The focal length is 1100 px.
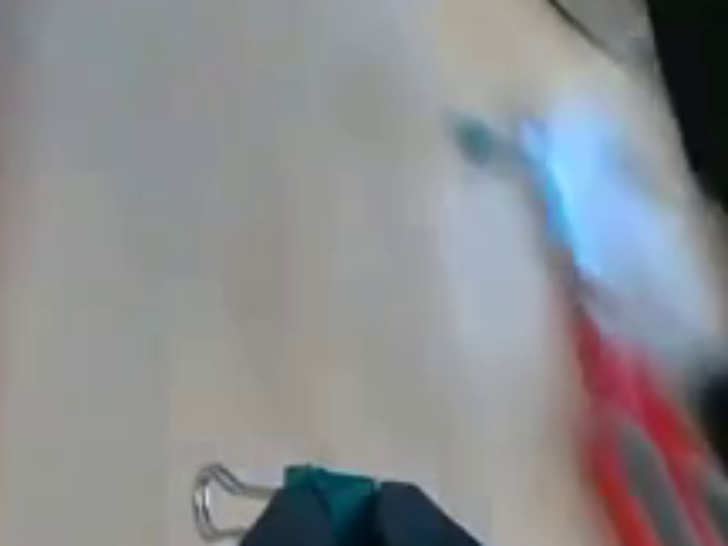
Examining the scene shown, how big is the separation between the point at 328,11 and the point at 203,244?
12.2cm

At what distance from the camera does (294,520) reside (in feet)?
0.312

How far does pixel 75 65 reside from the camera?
25.4 centimetres

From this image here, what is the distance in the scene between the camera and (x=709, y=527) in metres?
0.335

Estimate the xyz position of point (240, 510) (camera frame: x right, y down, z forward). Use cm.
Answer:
(-2.6, 4.9, 22.0)

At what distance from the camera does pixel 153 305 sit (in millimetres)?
233

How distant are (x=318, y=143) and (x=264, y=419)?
97 mm

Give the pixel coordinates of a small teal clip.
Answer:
[318,487]

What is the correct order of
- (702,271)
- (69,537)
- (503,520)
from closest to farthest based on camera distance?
(69,537), (503,520), (702,271)

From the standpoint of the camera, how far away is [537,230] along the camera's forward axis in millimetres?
365

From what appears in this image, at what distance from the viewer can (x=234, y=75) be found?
0.295 meters

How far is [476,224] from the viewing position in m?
0.343

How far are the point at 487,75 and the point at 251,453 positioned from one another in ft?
0.686

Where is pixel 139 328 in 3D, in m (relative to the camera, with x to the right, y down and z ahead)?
(-0.048, 0.012, 0.226)

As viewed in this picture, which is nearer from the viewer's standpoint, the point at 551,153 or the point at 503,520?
the point at 503,520

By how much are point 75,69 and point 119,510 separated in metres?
0.109

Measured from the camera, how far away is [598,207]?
15.95 inches

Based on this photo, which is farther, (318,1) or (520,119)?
(520,119)
